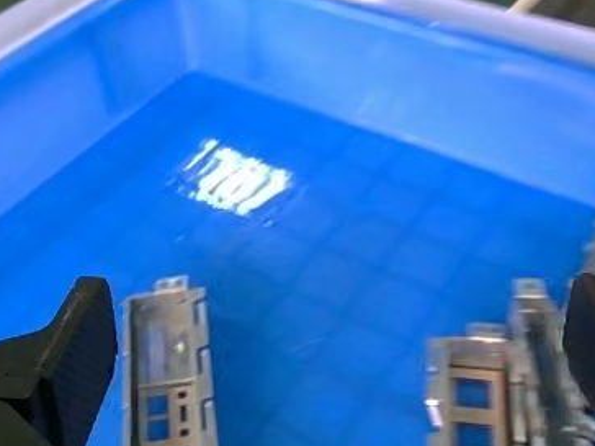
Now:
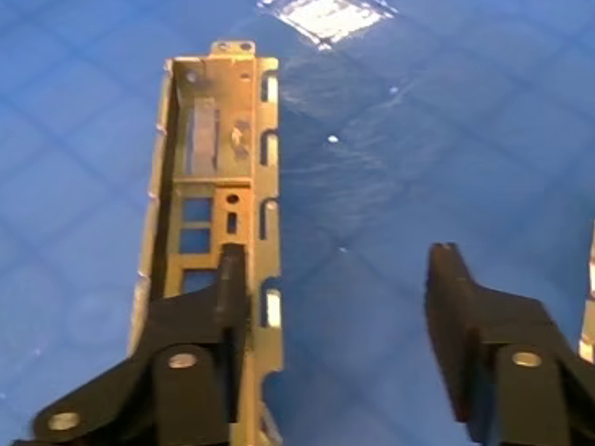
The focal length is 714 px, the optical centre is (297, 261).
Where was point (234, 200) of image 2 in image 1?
[183, 395]
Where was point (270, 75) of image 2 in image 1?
[199, 302]
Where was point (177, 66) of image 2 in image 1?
[133, 301]
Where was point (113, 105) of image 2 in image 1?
hidden
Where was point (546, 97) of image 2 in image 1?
[394, 277]
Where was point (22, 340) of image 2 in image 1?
out of view
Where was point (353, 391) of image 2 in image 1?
out of view
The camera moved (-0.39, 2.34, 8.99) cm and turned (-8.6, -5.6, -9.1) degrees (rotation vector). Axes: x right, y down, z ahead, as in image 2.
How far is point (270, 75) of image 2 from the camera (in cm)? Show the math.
Match in image 1: (199, 302)
Lens distortion: small
With the camera's turn undone = (199, 302) rotated by (8.6, 5.6, 9.1) degrees = (272, 185)
Parallax in y = 185 − 75 = 110 px
Pixels from centre = 185 − 261 = -76 px
Depth = (focal length × move down − pixels from centre × move ahead) / parallax = (714 × 2.34 − (-76) × 8.99) / 110 = (1670.76 − (-683.24)) / 110 = 2354 / 110 = 21.4 cm
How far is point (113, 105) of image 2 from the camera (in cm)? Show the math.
Match in image 1: hidden, so can't triangulate
Depth by eye ≈ 24.2 cm
